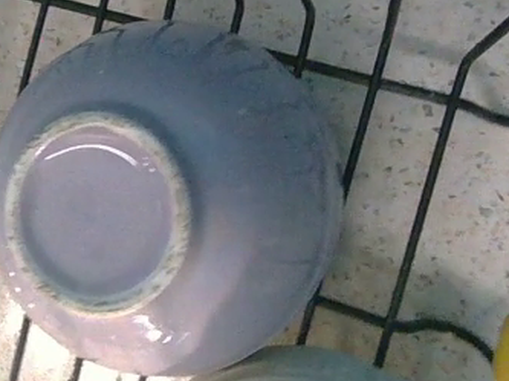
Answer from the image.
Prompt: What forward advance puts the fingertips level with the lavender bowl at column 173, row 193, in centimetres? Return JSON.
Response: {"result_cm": 5.1}

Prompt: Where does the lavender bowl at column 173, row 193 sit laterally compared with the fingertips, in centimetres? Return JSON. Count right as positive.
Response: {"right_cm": -0.9}

